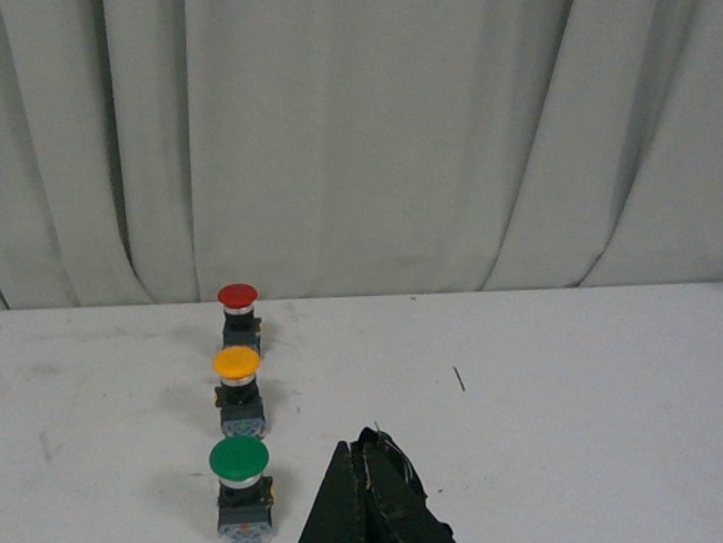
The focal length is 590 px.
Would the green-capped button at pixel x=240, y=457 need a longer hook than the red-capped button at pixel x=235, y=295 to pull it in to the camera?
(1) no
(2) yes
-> 1
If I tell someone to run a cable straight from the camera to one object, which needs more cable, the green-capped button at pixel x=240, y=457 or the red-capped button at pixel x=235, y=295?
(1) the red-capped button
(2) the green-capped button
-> 1
